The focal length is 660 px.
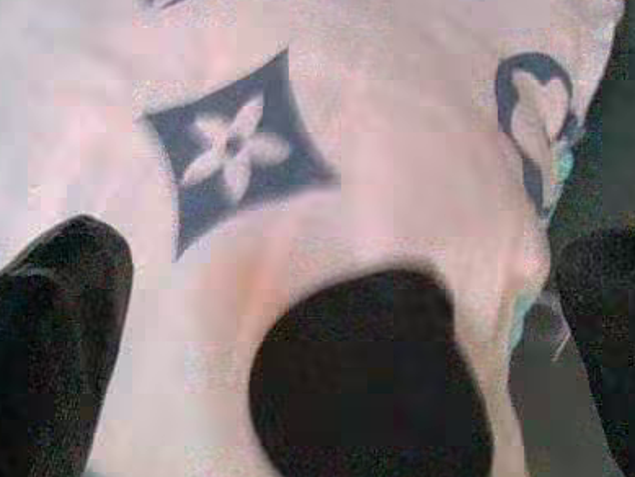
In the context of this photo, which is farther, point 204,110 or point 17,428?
point 204,110

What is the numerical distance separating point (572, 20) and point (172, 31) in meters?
0.190

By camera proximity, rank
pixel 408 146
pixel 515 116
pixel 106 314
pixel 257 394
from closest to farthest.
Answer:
pixel 106 314 < pixel 257 394 < pixel 408 146 < pixel 515 116

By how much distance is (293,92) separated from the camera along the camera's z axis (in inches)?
8.25

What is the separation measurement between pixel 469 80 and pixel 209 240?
0.386 ft

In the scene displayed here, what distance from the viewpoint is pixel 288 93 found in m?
0.209

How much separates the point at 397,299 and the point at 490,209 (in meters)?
0.048

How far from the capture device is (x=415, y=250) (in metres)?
0.192

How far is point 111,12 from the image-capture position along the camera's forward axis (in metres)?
0.230

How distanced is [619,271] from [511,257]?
0.121 metres

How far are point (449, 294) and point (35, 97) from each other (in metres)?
0.147

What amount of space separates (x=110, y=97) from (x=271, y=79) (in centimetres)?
5.3

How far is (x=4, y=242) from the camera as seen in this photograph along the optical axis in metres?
0.195

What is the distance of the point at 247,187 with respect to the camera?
0.649 ft

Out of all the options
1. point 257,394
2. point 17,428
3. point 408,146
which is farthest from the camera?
point 408,146

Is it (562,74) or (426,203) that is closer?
(426,203)

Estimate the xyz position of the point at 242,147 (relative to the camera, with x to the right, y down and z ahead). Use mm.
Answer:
(-24, -28, 203)

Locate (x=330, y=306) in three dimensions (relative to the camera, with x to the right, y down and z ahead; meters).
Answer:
(0.004, 0.019, 0.185)

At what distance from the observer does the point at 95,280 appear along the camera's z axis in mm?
87

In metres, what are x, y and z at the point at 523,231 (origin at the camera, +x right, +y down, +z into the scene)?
(0.066, -0.003, 0.214)

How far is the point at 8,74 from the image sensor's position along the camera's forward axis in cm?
21.5

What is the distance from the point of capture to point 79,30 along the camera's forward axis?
0.736 ft

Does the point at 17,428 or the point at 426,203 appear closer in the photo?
the point at 17,428
